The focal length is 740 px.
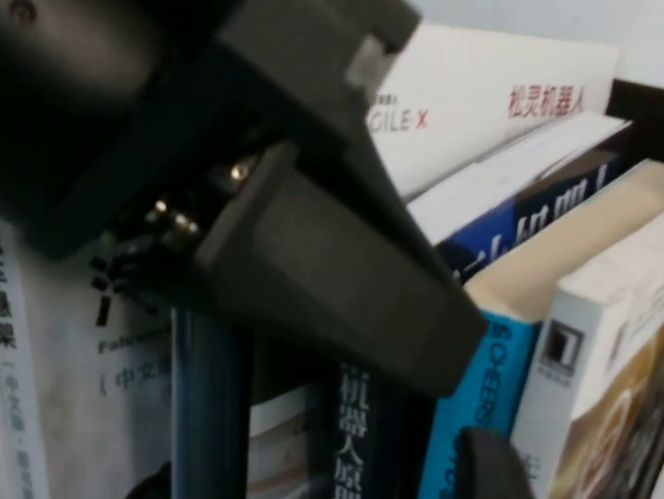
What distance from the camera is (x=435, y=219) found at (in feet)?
0.661

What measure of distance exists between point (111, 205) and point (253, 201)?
0.94 inches

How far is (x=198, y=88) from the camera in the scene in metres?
0.109

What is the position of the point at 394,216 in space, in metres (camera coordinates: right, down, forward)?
(0.012, -0.006, 0.142)

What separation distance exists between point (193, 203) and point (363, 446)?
94 millimetres

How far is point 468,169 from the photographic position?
0.236m

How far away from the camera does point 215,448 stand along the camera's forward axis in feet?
0.595

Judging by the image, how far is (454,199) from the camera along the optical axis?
21.4 cm

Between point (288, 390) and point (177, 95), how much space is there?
100mm

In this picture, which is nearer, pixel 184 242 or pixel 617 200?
pixel 184 242

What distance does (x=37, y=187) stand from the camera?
129 mm

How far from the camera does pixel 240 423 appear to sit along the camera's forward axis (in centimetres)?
18.0

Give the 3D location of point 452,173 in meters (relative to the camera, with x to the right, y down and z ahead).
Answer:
(0.037, -0.024, 0.235)

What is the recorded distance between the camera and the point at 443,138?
0.224 m

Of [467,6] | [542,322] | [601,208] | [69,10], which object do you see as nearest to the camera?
[69,10]

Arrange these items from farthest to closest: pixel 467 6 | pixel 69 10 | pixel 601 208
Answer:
pixel 467 6
pixel 601 208
pixel 69 10

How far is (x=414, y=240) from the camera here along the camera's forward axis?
0.480 ft

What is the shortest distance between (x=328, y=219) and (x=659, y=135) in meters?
0.231

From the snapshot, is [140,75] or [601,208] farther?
[601,208]

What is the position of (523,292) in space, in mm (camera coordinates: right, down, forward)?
(47, 11, 187)

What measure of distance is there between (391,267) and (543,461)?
6.8cm

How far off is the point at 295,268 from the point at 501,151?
0.468 ft

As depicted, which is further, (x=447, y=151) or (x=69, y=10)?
(x=447, y=151)
